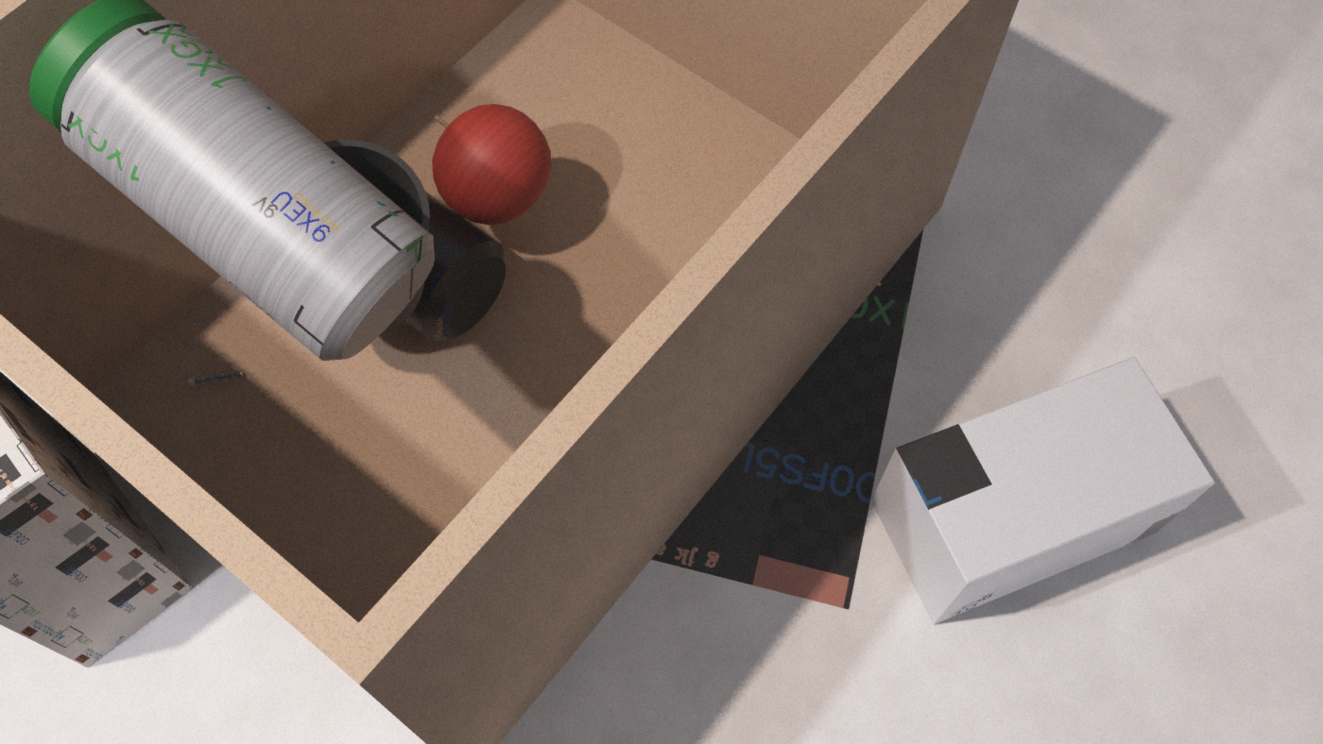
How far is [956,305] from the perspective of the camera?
2.152 feet

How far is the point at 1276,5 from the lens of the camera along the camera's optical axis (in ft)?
2.461

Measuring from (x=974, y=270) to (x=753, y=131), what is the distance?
0.152 meters

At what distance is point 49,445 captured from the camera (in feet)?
1.657

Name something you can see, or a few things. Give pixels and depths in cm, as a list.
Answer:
- jar [231,175]: 43.4 cm
- bolt [195,380]: 62.8 cm

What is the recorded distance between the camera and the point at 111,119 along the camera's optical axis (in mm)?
434

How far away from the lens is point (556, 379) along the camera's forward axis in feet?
2.078

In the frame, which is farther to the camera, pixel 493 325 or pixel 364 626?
pixel 493 325

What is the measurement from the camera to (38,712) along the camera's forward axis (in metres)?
0.561

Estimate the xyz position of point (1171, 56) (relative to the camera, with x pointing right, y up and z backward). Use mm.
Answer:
(312, 194, -732)

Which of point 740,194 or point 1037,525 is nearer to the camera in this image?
point 1037,525

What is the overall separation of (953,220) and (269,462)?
1.301ft

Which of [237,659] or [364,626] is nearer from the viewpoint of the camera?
[364,626]

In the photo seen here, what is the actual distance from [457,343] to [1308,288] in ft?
1.537

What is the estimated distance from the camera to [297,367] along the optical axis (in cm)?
63.6

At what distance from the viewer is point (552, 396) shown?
24.76 inches

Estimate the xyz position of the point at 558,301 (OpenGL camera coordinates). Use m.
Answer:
(-0.057, 0.039, -0.654)

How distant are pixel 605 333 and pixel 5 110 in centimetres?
29.8
